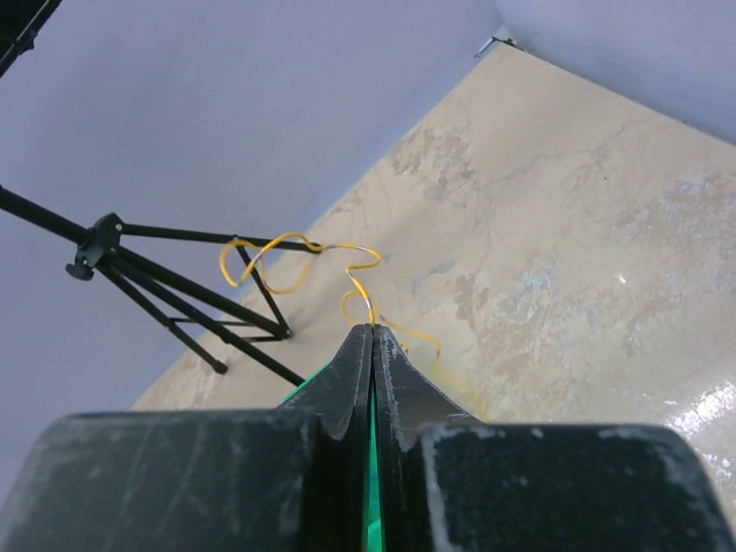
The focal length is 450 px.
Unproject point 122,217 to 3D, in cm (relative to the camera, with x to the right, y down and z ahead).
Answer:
(-38.2, -9.8, 67.4)

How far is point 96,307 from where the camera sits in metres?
0.756

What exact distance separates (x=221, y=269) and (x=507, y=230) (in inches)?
20.13

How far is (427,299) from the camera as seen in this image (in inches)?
21.85

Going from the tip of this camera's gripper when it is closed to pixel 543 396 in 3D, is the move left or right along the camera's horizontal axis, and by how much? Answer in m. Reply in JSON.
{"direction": "right", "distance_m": 0.158}

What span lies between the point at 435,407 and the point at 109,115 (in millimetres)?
665

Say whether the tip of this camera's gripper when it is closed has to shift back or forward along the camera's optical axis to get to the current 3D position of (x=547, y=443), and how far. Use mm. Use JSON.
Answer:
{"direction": "back", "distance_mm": 117}

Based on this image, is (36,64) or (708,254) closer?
(708,254)

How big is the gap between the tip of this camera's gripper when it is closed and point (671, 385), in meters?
0.335

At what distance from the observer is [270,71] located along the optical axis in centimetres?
62.6

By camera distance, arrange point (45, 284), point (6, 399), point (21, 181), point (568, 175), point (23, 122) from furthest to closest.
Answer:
1. point (6, 399)
2. point (45, 284)
3. point (21, 181)
4. point (23, 122)
5. point (568, 175)

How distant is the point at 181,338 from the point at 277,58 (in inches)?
16.15

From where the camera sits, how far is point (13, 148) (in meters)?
0.571

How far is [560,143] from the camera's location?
53.8cm

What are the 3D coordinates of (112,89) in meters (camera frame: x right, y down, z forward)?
(-0.337, -0.247, 0.569)

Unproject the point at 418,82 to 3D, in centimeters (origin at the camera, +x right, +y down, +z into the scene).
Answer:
(6.5, -31.7, 71.2)

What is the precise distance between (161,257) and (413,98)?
486 millimetres

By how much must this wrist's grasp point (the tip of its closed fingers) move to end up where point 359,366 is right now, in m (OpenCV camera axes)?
(-0.003, 0.001, -0.044)

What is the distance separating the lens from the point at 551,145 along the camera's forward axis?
544 millimetres

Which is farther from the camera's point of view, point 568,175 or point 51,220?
point 568,175

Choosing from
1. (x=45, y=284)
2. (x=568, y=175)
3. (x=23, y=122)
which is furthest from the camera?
(x=45, y=284)

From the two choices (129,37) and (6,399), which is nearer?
(129,37)

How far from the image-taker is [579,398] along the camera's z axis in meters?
0.406

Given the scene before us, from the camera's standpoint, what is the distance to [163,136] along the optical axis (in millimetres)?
626

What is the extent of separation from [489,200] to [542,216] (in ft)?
0.252

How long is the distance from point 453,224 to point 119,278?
40.3cm

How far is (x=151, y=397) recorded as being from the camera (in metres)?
0.831
